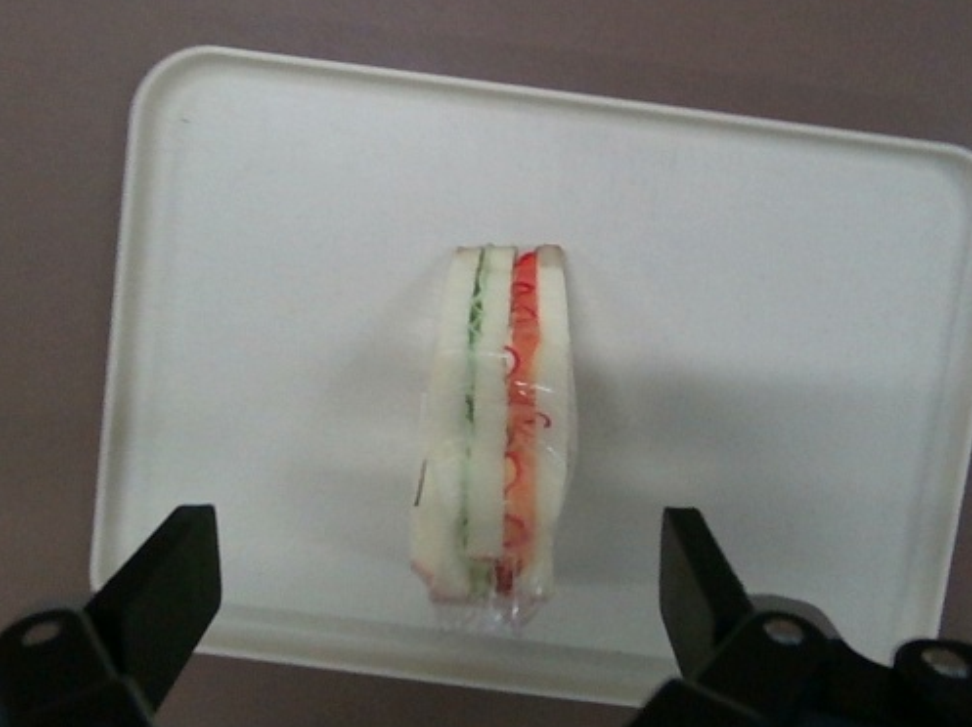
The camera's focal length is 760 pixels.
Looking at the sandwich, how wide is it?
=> It measures about 2.1 inches.
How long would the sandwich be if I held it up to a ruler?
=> About 4.9 inches, I think.
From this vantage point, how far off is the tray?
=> 12.8 inches, roughly.
